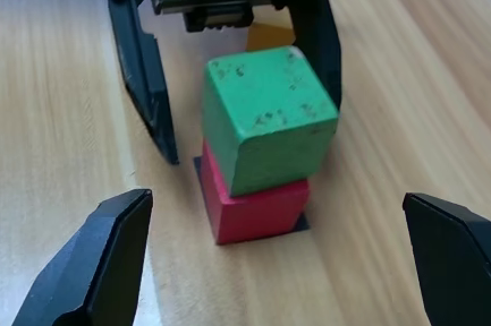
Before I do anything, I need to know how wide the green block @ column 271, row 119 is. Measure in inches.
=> 2.2 in.
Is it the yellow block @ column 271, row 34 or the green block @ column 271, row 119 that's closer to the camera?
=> The green block.
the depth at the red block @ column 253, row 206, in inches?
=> 7.6 in.
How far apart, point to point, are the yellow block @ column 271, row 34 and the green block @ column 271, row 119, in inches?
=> 4.6 in.
